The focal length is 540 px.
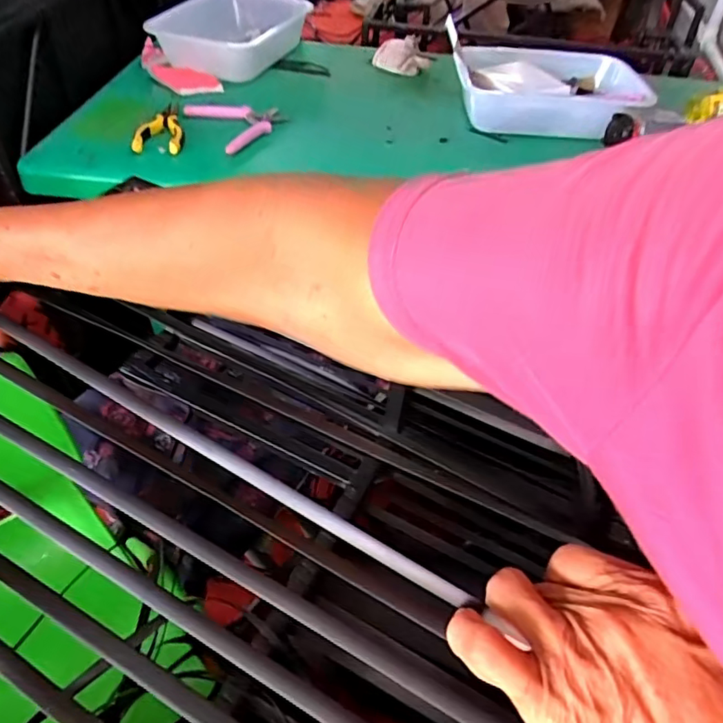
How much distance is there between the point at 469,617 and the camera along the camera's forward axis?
0.694 ft

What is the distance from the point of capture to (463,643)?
0.21 m

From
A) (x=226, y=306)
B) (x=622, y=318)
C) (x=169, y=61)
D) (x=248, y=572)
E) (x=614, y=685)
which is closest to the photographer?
(x=622, y=318)

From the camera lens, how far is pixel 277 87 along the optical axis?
0.92m

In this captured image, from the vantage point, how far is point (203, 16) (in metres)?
1.03

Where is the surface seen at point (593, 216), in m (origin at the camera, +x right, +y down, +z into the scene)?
(0.067, -0.042, 0.155)

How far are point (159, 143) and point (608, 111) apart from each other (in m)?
0.65

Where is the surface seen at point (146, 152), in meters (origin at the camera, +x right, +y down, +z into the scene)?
(-0.293, -0.285, 0.734)

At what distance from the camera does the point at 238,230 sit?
24.8 centimetres

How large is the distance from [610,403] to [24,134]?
0.85m

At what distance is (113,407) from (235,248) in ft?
1.70

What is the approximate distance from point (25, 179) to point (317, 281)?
672 millimetres

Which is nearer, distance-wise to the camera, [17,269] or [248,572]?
[248,572]

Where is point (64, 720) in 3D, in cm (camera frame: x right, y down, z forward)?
(-11.3, 13.6, 20.4)

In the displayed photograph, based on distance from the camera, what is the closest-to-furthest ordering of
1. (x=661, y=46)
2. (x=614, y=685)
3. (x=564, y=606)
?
1. (x=614, y=685)
2. (x=564, y=606)
3. (x=661, y=46)

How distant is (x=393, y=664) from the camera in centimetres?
22.6

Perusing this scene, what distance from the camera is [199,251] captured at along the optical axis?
25.7cm

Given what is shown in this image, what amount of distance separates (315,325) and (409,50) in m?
0.82

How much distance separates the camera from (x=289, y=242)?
9.50 inches

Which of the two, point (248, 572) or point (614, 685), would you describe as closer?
point (614, 685)

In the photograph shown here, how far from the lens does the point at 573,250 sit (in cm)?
15.8

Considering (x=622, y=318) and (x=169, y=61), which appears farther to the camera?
(x=169, y=61)

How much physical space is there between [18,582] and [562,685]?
0.23 metres
